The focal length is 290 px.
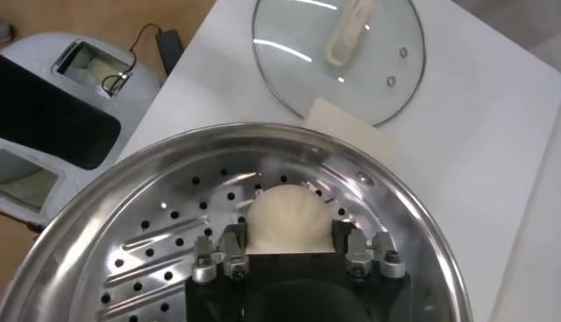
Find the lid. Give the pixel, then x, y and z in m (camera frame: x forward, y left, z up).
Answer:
[338, 56], at (0.404, -0.079, 0.154)

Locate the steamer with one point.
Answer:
(411, 227)

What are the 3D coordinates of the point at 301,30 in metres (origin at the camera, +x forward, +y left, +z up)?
(0.440, -0.029, 0.208)

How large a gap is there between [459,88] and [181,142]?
0.46 metres

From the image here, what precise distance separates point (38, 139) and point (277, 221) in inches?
31.39

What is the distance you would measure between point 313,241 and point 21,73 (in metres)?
0.78

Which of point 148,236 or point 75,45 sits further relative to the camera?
point 75,45

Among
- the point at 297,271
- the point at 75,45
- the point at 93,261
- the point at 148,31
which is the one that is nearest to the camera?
the point at 297,271

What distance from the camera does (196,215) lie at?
0.813 feet

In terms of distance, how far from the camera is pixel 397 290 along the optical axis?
0.14 meters

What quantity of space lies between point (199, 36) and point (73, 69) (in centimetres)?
80.2

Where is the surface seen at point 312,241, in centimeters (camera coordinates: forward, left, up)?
(21.2, -2.2, -5.5)

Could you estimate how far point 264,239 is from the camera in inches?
8.36

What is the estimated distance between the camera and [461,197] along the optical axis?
1.489 ft

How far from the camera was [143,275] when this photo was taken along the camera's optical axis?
23.6cm

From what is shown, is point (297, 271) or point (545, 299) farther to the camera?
point (545, 299)

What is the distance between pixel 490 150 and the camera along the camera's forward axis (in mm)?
470

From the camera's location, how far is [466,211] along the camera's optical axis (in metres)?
0.45

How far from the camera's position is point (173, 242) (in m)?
0.24
